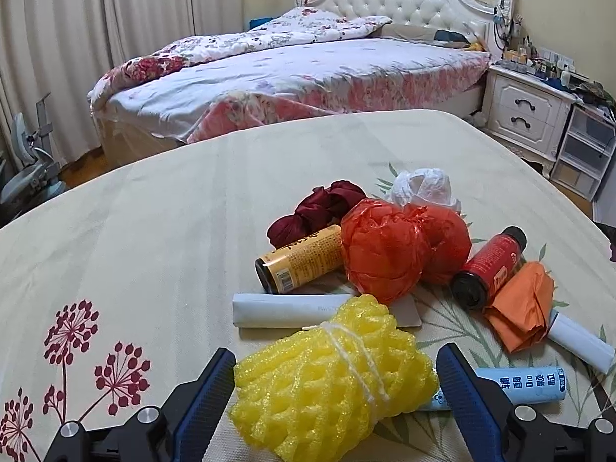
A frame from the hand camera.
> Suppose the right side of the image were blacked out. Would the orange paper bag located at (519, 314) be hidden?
yes
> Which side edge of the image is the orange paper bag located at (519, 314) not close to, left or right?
left
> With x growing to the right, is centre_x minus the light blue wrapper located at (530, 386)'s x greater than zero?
no
